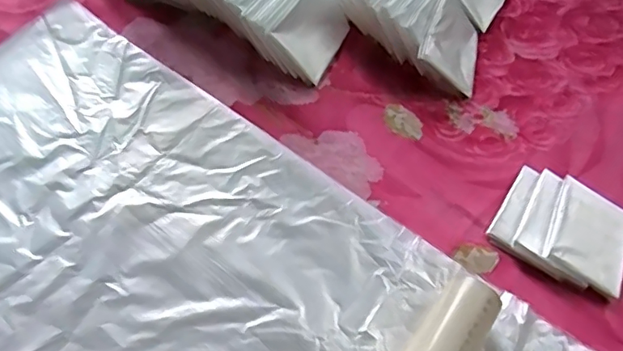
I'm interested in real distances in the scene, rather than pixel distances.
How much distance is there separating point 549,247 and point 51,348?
14.20 inches

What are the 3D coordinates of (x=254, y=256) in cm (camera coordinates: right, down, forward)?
(-4.2, 6.0, 39.6)

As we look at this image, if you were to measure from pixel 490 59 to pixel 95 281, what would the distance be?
0.41m

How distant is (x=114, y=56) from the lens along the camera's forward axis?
469mm

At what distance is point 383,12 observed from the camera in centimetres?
49.7

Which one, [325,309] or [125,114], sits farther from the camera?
[125,114]

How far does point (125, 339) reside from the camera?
350mm

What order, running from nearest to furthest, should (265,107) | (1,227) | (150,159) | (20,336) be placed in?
(20,336), (1,227), (150,159), (265,107)

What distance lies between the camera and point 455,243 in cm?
43.1

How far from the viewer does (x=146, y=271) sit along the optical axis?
377 millimetres

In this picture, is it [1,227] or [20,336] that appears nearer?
[20,336]

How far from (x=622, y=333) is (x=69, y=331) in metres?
0.39

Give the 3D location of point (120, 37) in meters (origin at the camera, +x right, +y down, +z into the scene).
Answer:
(-0.168, -0.121, 0.476)

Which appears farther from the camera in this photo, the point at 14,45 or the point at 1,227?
the point at 14,45

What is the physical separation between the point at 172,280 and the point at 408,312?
6.65 inches

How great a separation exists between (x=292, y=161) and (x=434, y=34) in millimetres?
181

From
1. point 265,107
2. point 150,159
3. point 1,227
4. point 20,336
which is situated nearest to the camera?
point 20,336

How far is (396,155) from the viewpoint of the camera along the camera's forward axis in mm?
465

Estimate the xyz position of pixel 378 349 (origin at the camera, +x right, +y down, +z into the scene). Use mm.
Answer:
(45, 119, 370)

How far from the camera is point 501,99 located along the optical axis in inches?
20.31

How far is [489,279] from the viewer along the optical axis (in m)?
0.41

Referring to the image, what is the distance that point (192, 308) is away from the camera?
367 mm

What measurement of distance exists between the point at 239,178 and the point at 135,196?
8.0 cm
